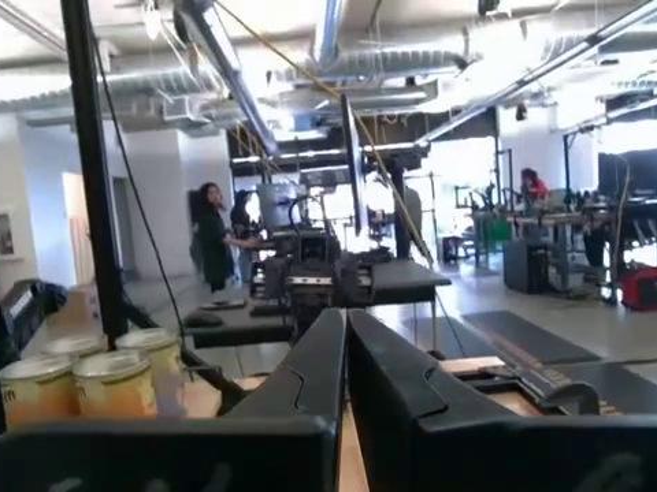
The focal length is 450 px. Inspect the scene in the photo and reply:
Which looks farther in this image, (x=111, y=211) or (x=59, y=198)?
(x=59, y=198)

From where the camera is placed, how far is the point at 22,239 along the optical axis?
177.18 inches

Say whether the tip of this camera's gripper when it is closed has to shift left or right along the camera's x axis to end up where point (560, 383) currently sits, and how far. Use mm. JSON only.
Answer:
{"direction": "right", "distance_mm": 392}

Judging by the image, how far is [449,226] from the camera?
5867mm

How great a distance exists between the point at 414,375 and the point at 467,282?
19.534 ft

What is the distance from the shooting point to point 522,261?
5.153 meters

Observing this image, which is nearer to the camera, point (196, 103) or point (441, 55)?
point (441, 55)

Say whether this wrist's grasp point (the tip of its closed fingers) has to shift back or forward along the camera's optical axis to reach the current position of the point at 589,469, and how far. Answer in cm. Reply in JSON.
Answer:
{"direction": "back", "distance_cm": 7.2}

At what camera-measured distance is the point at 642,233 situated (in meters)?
4.351

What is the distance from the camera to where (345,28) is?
4.368 meters

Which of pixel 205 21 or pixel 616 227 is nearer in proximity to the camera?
pixel 205 21

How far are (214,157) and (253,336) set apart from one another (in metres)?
4.501

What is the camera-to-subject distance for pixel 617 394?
2617mm

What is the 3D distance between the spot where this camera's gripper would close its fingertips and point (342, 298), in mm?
537

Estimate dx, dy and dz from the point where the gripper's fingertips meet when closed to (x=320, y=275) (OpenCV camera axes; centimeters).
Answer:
(-1.7, 2.4, 54.3)

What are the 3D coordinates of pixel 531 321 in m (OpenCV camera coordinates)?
(1.832, 0.687, 4.087)

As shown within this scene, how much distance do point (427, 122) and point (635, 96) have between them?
2383 mm

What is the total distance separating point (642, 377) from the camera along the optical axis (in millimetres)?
2813

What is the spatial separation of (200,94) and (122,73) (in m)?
0.839

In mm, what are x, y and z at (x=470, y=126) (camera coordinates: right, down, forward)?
(1796, -1525, 5743)

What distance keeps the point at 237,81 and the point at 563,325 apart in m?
3.560

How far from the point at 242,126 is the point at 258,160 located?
0.484 metres

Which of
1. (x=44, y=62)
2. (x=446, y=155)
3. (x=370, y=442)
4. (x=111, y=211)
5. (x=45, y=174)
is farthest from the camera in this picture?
(x=446, y=155)

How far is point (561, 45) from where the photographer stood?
459.7 cm

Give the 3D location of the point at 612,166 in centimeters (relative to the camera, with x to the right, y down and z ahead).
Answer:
(264.6, -74.7, 424.9)

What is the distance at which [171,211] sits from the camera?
5.246 metres

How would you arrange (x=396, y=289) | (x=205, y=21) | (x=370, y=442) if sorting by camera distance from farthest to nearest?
1. (x=205, y=21)
2. (x=396, y=289)
3. (x=370, y=442)
